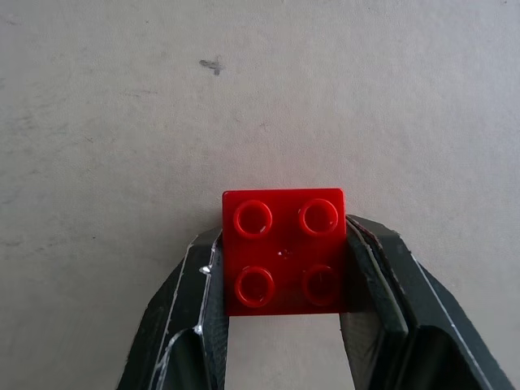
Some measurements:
The span of the red cube from edge to edge is 3.0 cm.
